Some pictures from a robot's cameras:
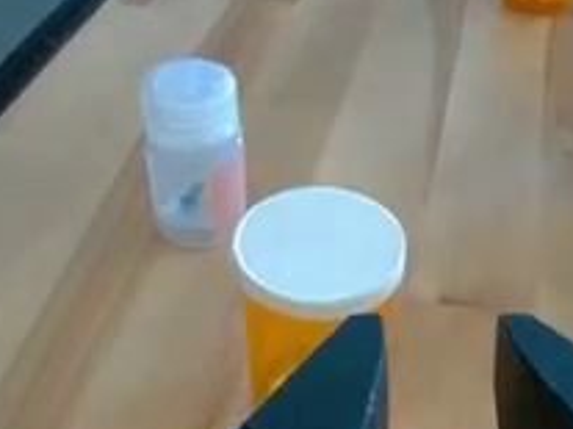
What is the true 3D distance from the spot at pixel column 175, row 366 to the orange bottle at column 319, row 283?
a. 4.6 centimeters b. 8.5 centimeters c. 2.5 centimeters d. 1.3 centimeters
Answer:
b
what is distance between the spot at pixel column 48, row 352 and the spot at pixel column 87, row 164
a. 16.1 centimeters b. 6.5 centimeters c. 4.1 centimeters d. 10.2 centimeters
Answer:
d
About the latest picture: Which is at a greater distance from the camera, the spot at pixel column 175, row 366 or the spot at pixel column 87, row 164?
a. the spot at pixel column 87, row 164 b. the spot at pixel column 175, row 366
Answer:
a
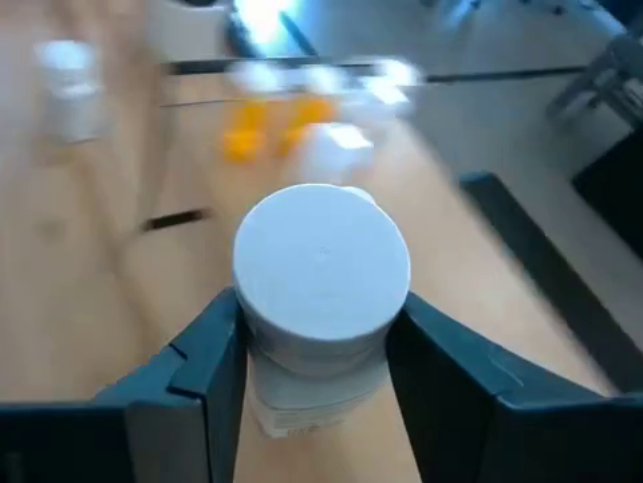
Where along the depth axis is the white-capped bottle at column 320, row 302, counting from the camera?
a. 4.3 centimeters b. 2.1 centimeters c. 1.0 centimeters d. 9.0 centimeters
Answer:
d
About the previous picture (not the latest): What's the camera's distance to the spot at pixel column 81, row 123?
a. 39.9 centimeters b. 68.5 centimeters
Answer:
a
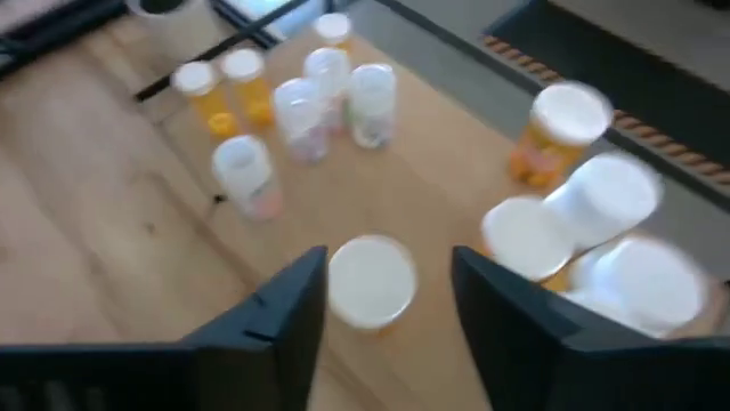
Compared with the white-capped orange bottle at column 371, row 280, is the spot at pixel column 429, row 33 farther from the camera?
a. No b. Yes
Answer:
b
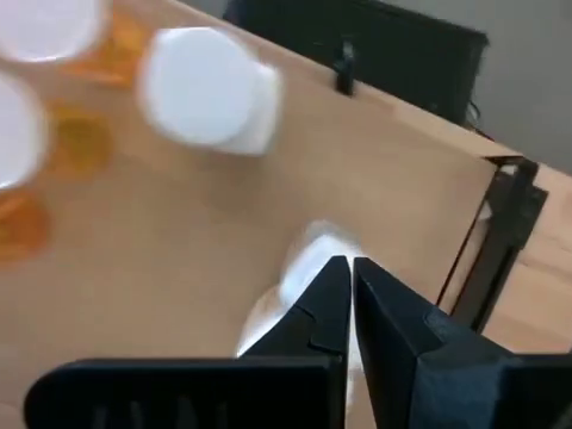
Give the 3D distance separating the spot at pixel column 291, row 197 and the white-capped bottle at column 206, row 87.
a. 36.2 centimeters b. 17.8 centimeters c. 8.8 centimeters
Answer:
c
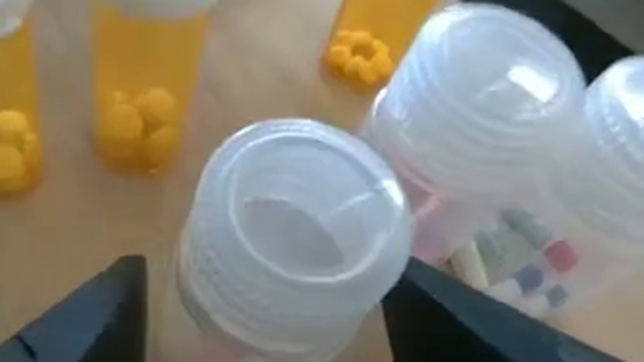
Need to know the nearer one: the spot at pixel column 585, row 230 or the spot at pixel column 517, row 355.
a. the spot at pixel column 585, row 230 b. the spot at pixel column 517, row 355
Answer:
b
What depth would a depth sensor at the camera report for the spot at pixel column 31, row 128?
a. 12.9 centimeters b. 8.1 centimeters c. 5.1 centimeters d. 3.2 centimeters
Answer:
a
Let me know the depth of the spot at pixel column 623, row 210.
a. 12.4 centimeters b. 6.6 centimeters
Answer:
a
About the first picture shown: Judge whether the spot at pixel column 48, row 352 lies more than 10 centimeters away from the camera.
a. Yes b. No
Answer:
a
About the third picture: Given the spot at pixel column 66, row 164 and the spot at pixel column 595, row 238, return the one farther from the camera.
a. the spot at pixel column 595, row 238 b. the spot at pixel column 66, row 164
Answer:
b
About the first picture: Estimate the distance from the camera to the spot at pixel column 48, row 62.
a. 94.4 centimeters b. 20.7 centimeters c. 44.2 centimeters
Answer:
c
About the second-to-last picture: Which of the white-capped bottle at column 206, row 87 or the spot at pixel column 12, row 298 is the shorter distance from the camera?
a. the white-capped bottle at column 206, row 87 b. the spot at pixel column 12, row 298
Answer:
a
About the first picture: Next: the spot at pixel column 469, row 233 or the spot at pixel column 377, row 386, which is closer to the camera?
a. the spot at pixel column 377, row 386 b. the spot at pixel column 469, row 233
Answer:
a
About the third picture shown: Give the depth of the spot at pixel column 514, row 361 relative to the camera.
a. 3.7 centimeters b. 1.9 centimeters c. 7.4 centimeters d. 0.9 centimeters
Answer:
c
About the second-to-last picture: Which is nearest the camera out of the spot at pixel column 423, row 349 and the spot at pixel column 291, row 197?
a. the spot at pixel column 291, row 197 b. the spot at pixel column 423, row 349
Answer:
b
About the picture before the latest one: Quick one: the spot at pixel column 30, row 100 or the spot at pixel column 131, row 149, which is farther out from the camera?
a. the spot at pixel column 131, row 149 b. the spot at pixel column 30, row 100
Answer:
a
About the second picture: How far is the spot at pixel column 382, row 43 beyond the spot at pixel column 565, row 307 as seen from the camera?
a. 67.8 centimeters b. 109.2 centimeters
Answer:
a
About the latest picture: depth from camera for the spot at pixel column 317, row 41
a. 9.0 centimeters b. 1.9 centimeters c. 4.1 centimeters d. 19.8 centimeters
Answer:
d
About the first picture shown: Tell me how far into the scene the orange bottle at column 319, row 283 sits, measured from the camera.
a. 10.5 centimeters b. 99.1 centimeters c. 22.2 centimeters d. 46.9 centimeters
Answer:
c
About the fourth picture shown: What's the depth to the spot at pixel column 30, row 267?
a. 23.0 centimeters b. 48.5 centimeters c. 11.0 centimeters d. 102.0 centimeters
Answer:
a
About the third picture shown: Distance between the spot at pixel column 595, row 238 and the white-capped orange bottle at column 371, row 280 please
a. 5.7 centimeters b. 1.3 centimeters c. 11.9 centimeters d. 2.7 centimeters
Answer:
c
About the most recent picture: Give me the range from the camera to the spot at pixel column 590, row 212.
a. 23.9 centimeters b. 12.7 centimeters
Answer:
b
